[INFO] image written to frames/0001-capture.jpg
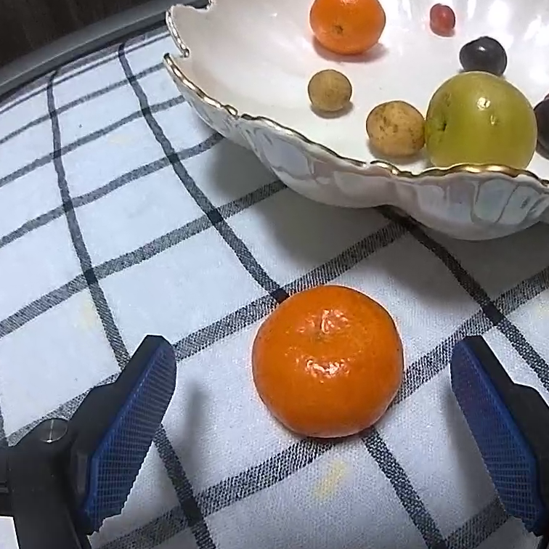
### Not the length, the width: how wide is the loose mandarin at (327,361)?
Roughly 0.042 m

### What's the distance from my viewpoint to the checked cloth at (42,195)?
Roughly 0.210 m

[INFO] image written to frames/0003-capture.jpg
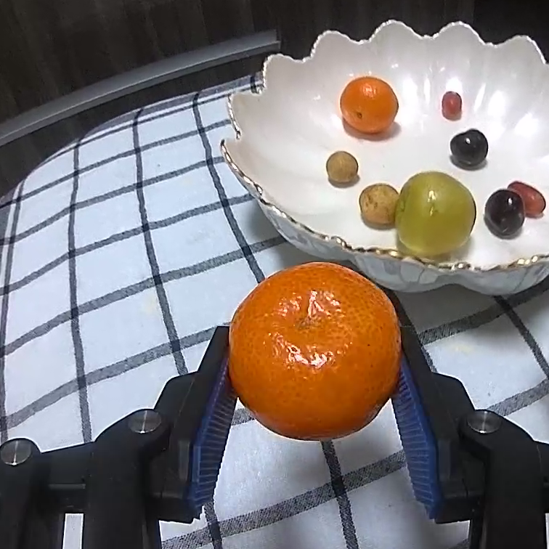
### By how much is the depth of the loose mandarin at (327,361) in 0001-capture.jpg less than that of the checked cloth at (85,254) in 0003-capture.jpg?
0.179 m

